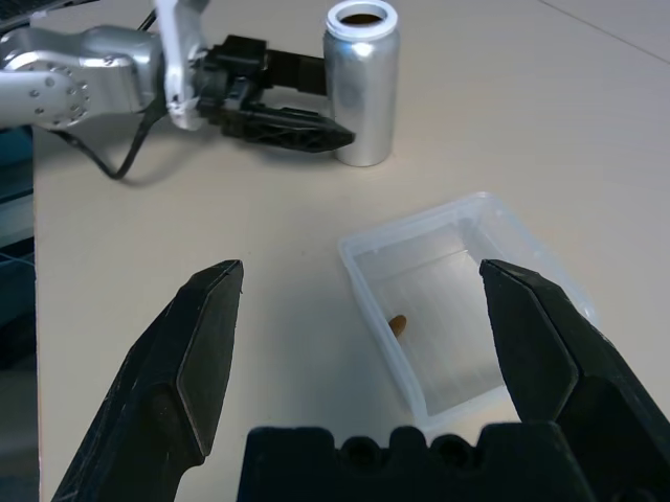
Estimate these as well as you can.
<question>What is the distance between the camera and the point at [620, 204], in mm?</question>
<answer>302 millimetres</answer>
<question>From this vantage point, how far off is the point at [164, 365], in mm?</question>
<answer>76 millimetres</answer>
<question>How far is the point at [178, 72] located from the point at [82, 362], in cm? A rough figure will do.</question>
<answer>20 centimetres</answer>
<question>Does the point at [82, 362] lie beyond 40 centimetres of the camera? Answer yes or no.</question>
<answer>no</answer>
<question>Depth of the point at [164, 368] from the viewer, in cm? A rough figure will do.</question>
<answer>8 centimetres</answer>
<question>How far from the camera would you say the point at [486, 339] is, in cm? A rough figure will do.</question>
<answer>24 centimetres</answer>
